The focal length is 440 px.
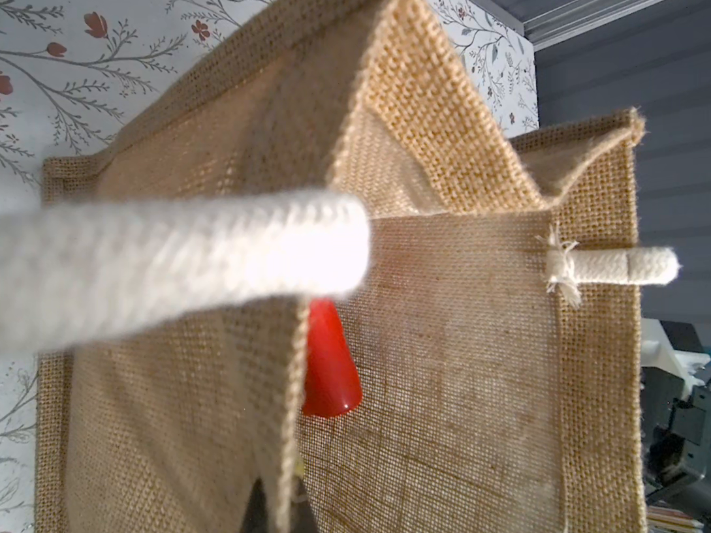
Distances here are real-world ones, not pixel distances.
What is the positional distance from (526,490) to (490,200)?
0.151 metres

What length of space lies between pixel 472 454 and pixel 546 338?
0.225 feet

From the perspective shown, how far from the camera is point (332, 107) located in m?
0.077

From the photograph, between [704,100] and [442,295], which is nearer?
[442,295]

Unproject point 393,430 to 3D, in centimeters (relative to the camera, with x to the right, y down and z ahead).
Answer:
(2.0, 9.1, 27.4)

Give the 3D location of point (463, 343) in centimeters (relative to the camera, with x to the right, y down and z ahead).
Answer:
(5.5, 3.8, 25.3)

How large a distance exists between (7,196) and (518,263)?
0.280 m

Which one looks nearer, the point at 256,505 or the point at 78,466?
the point at 256,505

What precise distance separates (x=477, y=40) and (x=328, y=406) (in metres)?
0.572

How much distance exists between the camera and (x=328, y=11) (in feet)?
0.279

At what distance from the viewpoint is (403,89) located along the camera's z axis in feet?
0.337

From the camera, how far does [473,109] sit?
107mm

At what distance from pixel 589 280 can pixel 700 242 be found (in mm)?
614

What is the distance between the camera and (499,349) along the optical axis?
0.792 feet

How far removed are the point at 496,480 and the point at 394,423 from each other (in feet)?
0.196

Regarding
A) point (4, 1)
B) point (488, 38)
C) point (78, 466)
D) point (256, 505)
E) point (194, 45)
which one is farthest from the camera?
point (488, 38)

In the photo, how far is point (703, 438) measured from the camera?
34.5 cm

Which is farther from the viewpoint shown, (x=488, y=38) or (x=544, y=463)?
(x=488, y=38)

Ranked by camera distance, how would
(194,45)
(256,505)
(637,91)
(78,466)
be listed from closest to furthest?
(256,505), (78,466), (194,45), (637,91)

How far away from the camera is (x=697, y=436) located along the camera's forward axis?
34.4 cm

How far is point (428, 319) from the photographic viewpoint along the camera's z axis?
0.263 meters

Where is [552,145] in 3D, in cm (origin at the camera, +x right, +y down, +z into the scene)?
(7.5, -4.5, 18.9)

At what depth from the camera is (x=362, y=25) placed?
0.079 m
